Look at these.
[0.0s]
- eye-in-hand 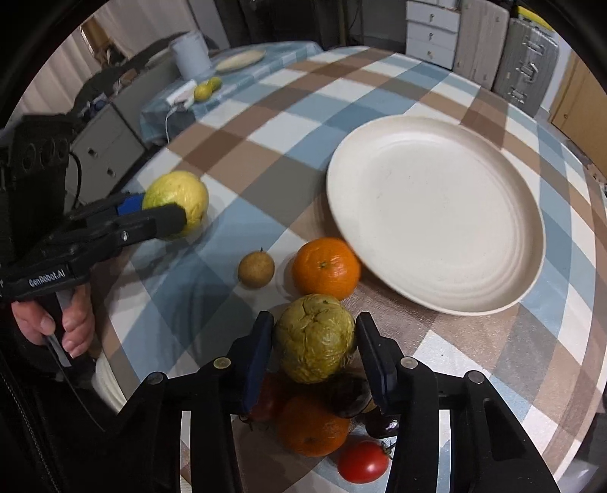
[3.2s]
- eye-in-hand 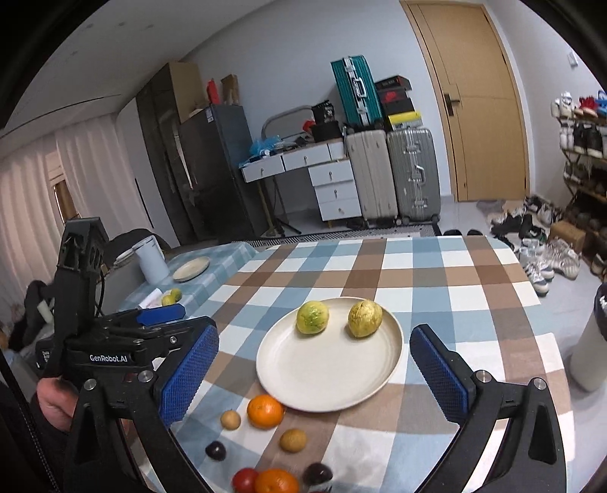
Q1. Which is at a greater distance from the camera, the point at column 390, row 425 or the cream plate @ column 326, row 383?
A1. the cream plate @ column 326, row 383

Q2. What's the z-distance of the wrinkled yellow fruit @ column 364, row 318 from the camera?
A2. 30.0 centimetres

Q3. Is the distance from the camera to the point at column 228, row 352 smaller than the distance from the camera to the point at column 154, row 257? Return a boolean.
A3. true

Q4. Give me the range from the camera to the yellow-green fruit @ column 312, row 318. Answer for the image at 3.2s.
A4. 33.4 centimetres

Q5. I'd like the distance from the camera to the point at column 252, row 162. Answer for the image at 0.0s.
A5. 22.5 centimetres

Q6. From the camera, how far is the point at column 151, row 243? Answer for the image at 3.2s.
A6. 99.9 centimetres

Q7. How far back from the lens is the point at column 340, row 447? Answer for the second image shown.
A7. 18.6 centimetres

